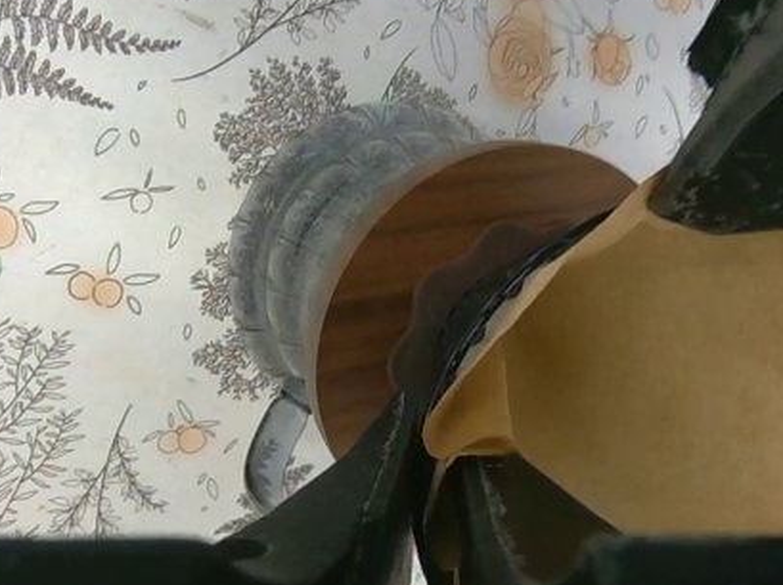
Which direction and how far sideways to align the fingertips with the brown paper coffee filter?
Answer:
Right by 51 mm.
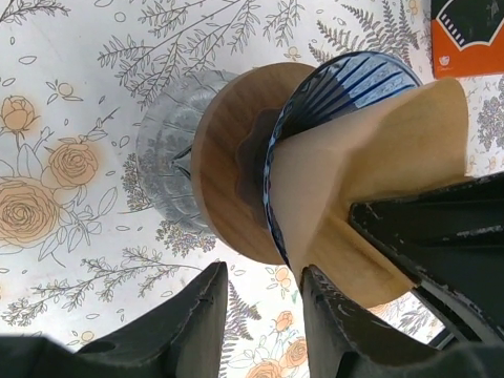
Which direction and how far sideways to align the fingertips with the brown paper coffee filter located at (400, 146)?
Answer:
Right by 59 mm.
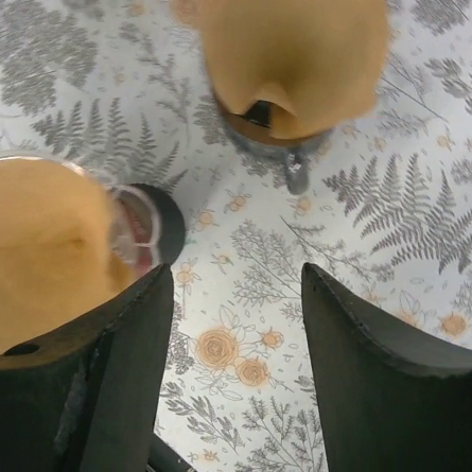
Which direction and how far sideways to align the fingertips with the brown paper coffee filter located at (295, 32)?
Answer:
Right by 36 mm.
